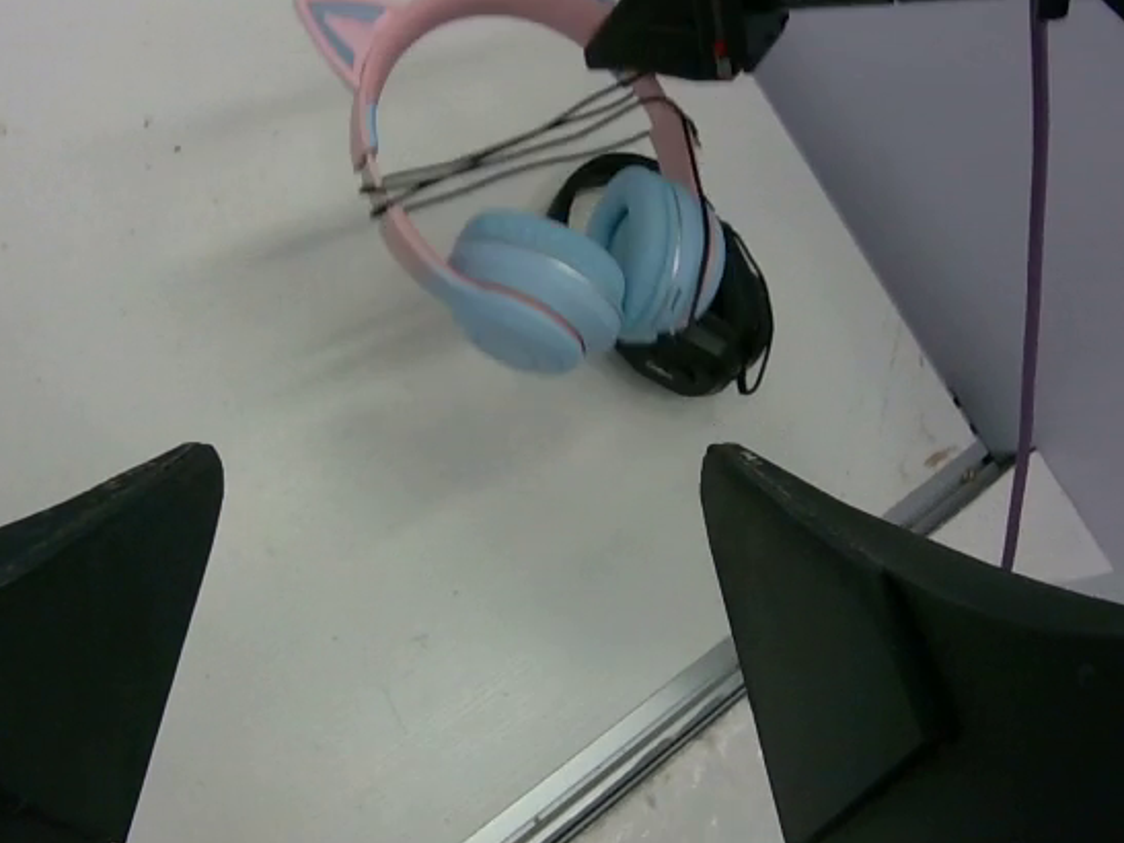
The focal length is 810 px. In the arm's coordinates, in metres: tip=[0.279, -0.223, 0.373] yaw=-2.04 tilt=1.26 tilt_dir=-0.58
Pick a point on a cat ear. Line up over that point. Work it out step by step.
Cat ear: at (342, 25)
Where the gripper would land: (268, 605)
Offset right in the image ≈ -0.009 m, after correcting for the viewing angle (in raw pixels, the point is right of the landing spot)
Offset up in the image ≈ 0.250 m
Image right, in the arm's axes = (cos(yaw), sin(yaw)) = (cos(-2.04), sin(-2.04)) = (-0.452, -0.892)
Image up, in the arm's axes = (-sin(yaw), cos(yaw)) = (0.892, -0.452)
Move = offset right × image right + offset up × image up = -0.009 × (-0.452, -0.892) + 0.250 × (0.892, -0.452) = (0.227, -0.105) m
Target = tip + move = (0.279, -0.223) + (0.227, -0.105) = (0.506, -0.328) m
Length of the move = √(0.227² + (-0.105)²) = 0.250 m
Already lined up (within 0.02 m)? 0.250 ≥ 0.02, so no
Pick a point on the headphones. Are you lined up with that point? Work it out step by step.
Headphones: at (547, 297)
Where the gripper would land: (268, 605)
Offset right in the image ≈ 0.087 m
Offset up in the image ≈ 0.116 m
Image right, in the arm's axes = (cos(yaw), sin(yaw)) = (cos(-2.04), sin(-2.04)) = (-0.452, -0.892)
Image up, in the arm's axes = (-sin(yaw), cos(yaw)) = (0.892, -0.452)
Move = offset right × image right + offset up × image up = 0.087 × (-0.452, -0.892) + 0.116 × (0.892, -0.452) = (0.064, -0.130) m
Target = tip + move = (0.279, -0.223) + (0.064, -0.130) = (0.343, -0.353) m
Length of the move = √(0.064² + (-0.130)²) = 0.145 m
Lined up (within 0.02 m)? 0.145 ≥ 0.02, so no
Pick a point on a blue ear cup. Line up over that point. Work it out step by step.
Blue ear cup: at (529, 262)
Where the gripper would land: (268, 605)
Offset right in the image ≈ 0.078 m
Offset up in the image ≈ 0.131 m
Image right, in the arm's axes = (cos(yaw), sin(yaw)) = (cos(-2.04), sin(-2.04)) = (-0.452, -0.892)
Image up, in the arm's axes = (-sin(yaw), cos(yaw)) = (0.892, -0.452)
Move = offset right × image right + offset up × image up = 0.078 × (-0.452, -0.892) + 0.131 × (0.892, -0.452) = (0.082, -0.129) m
Target = tip + move = (0.279, -0.223) + (0.082, -0.129) = (0.361, -0.352) m
Length of the move = √(0.082² + (-0.129)²) = 0.153 m
Already lined up (within 0.02 m)? 0.153 ≥ 0.02, so no
